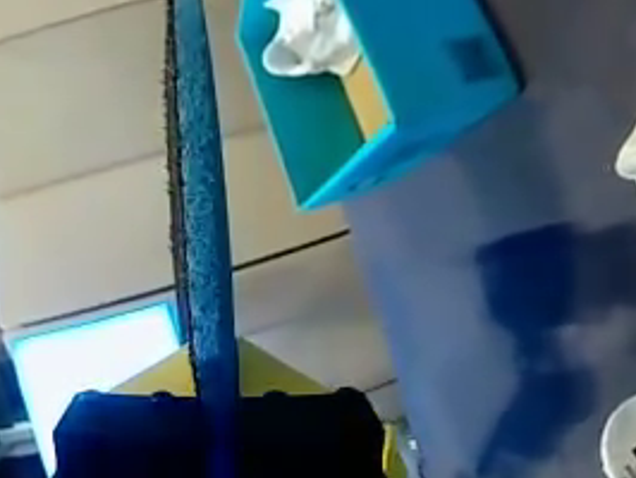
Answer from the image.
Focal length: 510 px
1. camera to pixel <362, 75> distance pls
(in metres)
0.699 metres.
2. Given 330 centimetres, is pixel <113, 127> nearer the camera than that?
Yes.
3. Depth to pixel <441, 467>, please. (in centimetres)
87.7 centimetres.
